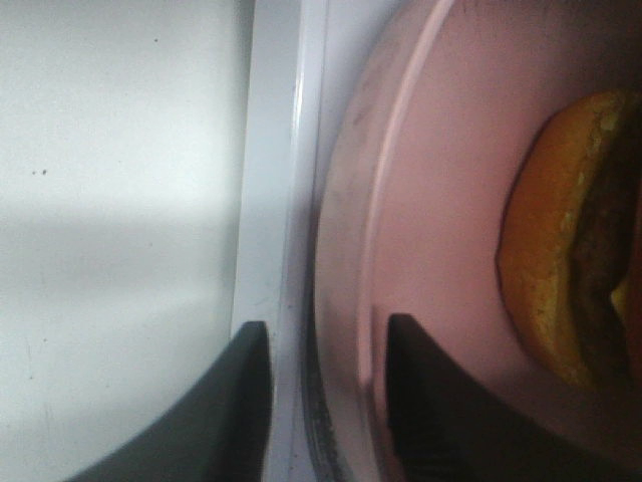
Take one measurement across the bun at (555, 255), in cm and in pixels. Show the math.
True size ≈ 8.8 cm
Endpoints: (539, 362), (581, 99)
Size in the image = √((581 - 539)² + (362 - 99)²) = 266 px
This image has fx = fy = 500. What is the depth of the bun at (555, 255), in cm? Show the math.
Distance from the camera = focal length · true size / size in the image = 500 · 8.8 / 266 = 16.5 cm
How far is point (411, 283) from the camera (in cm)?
15.5
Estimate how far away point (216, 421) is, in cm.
7.2
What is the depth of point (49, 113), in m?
0.135
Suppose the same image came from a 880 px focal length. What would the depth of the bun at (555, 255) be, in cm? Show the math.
Distance from the camera = focal length · true size / size in the image = 880 · 8.8 / 266 = 29.1 cm
